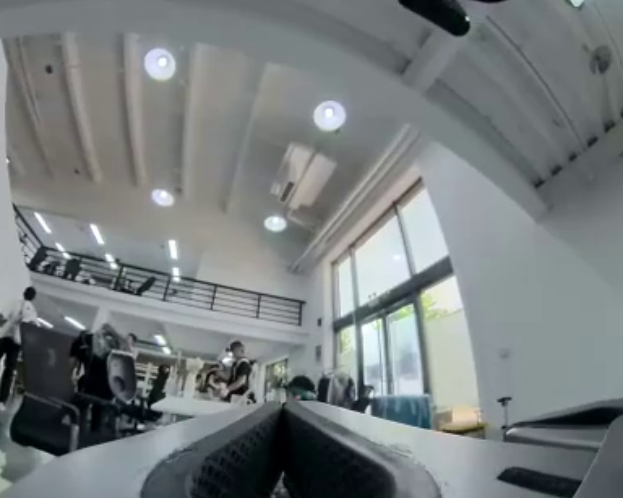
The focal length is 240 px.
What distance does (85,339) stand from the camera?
4.922 feet

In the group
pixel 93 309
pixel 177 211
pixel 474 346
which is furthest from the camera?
pixel 177 211

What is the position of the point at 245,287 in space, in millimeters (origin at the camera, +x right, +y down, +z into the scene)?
(-1675, 988, 6040)

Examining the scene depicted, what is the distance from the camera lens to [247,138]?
4.822 m

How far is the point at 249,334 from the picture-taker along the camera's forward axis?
5554mm

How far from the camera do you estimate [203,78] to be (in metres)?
3.860

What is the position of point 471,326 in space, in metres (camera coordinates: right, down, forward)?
(1.885, 0.846, 2.568)

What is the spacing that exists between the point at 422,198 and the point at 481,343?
2754 millimetres

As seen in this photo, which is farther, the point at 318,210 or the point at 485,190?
the point at 318,210

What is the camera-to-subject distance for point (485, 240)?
2727mm

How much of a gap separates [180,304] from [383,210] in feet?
16.370

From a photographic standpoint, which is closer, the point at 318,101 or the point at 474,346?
the point at 474,346

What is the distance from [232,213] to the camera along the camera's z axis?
6473 millimetres

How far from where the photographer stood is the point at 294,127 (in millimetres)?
4745

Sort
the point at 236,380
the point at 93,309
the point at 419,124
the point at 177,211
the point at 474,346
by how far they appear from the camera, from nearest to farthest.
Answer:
the point at 419,124 < the point at 474,346 < the point at 236,380 < the point at 93,309 < the point at 177,211

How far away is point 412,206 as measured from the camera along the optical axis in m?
4.559

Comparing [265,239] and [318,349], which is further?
[265,239]

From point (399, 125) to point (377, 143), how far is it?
57.3cm

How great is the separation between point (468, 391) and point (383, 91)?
3275mm

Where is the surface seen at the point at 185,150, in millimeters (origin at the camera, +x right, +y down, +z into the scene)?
(-2656, -2241, 4793)

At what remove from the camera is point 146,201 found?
5.535 m

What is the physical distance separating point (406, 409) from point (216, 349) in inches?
207.22

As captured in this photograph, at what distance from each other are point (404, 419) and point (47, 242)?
325.81 inches
